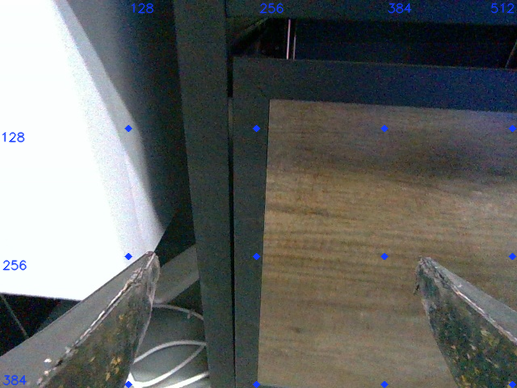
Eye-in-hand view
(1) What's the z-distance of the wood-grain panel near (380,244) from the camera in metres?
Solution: 0.285 m
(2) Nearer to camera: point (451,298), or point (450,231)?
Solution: point (451,298)
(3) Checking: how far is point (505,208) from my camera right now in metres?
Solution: 0.252 m
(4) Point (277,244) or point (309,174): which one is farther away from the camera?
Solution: point (277,244)
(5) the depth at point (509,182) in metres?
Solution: 0.239 m
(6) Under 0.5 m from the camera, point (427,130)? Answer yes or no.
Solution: yes
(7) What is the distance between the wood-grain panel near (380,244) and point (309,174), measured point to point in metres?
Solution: 0.096 m
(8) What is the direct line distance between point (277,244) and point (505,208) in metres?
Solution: 0.186 m
